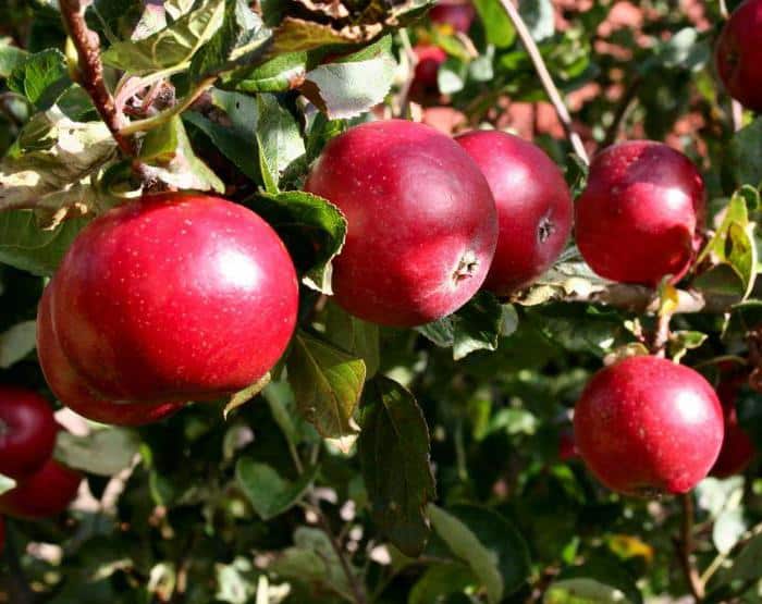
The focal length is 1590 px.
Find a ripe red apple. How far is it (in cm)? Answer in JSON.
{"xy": [173, 300], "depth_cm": 46.0}
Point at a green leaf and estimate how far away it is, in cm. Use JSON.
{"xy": [395, 463], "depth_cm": 59.4}
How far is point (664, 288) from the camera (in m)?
0.649
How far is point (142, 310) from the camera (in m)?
0.459
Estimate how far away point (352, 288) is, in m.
0.514
